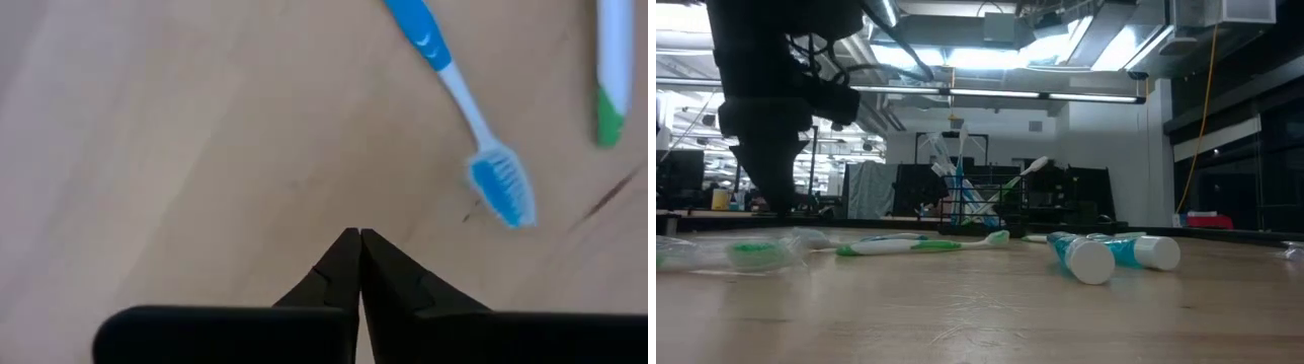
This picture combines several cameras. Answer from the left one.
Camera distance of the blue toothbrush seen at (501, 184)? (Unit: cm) About 12.9cm
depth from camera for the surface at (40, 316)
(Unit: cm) About 16.6cm
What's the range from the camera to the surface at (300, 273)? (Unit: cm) About 14.6cm
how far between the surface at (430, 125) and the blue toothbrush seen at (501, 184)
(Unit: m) About 0.037m
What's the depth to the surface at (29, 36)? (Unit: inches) About 5.8in
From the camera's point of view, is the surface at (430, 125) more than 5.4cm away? Yes
